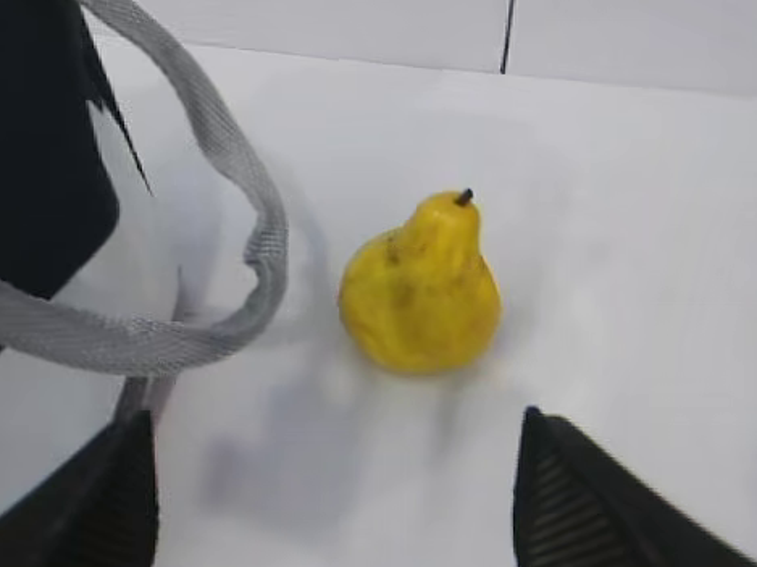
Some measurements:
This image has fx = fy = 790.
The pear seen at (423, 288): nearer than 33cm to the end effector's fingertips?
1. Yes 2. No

1

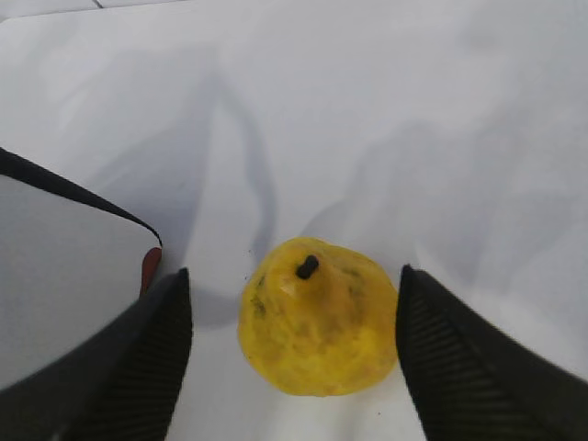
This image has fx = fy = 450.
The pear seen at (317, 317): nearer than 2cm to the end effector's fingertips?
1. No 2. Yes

1

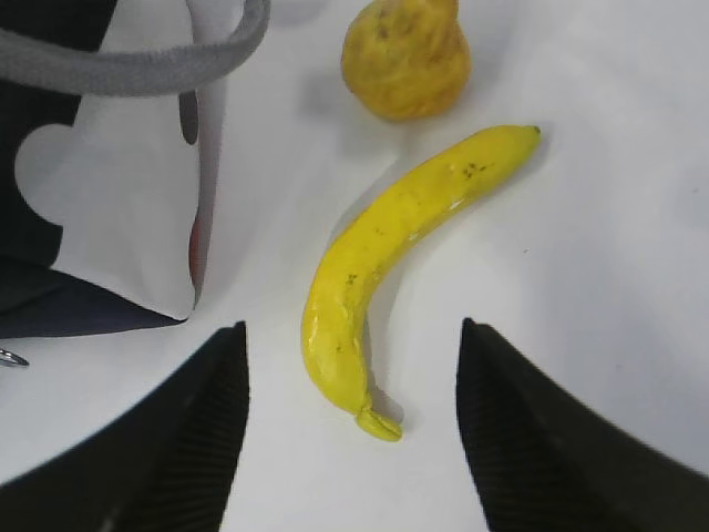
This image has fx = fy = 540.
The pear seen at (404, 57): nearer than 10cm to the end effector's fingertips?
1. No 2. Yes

1

